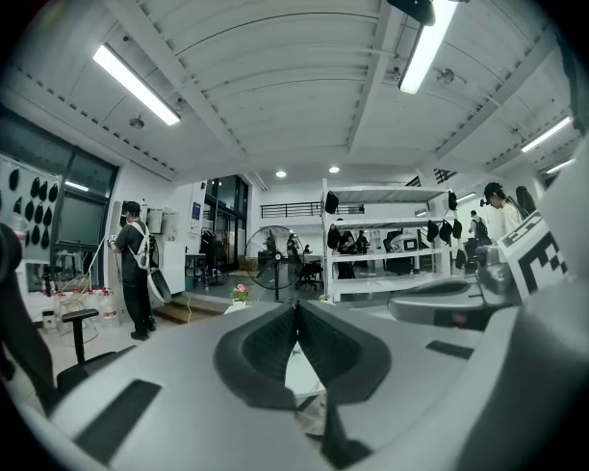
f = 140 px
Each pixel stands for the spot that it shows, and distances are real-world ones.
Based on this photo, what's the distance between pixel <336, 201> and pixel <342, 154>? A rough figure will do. About 1.3 metres
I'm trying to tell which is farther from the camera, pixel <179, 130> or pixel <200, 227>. Pixel <200, 227>
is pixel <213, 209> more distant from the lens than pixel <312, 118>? Yes
